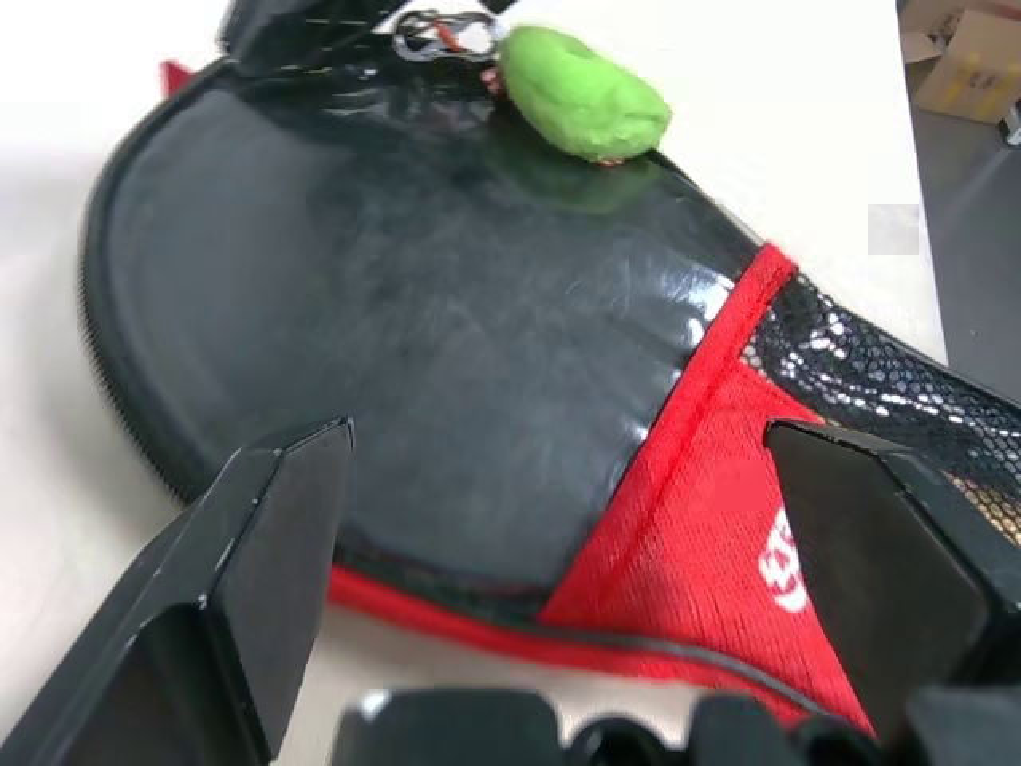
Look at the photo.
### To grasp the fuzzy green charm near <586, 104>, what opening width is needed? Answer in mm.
Approximately 29mm

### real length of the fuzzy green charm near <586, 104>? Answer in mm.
Approximately 59mm

